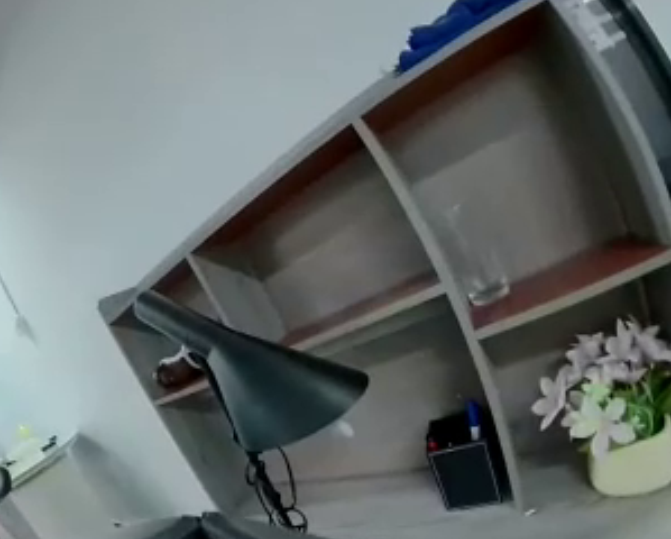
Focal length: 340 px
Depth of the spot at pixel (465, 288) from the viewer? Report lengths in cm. about 51.8 centimeters
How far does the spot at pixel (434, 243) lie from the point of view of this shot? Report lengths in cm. about 41.8 centimeters
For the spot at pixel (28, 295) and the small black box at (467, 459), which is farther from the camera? the spot at pixel (28, 295)
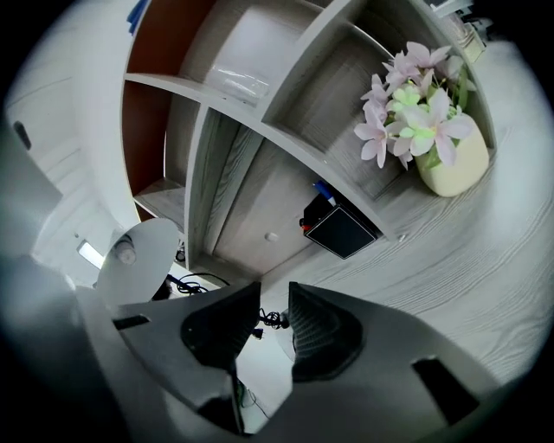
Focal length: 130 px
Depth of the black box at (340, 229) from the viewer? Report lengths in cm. about 21.7 centimeters
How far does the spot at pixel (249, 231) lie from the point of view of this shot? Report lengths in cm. about 46.5 centimeters
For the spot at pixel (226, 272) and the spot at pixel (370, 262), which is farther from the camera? the spot at pixel (226, 272)
